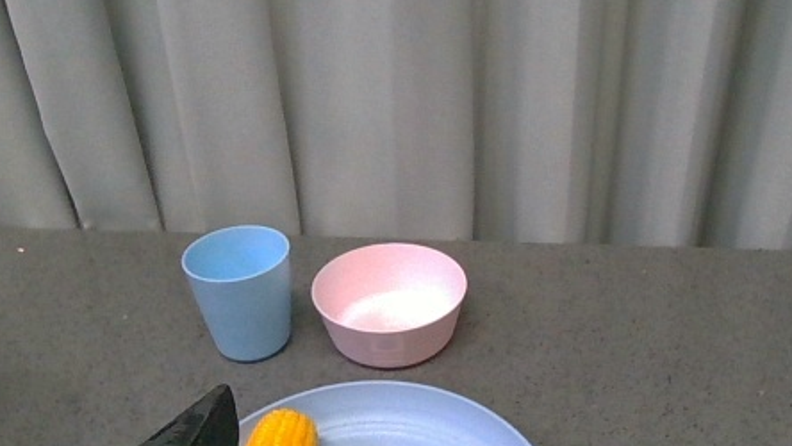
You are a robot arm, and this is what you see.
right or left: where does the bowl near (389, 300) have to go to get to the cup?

left

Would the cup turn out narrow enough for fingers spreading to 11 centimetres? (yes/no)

yes

